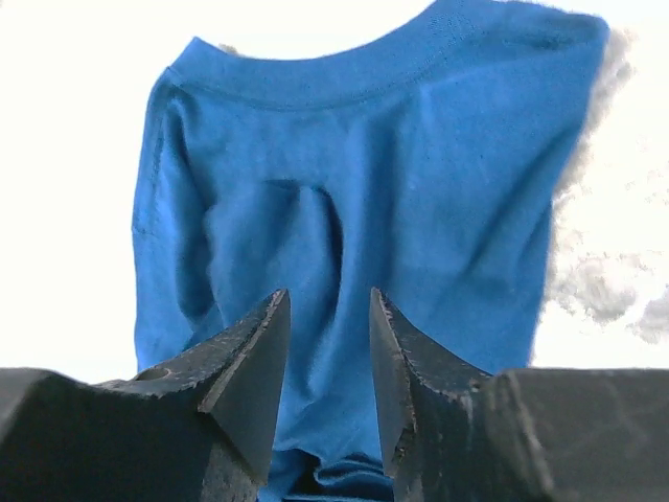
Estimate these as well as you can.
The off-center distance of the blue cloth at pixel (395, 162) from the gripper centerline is 3 cm right.
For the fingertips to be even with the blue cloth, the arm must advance 7 cm.
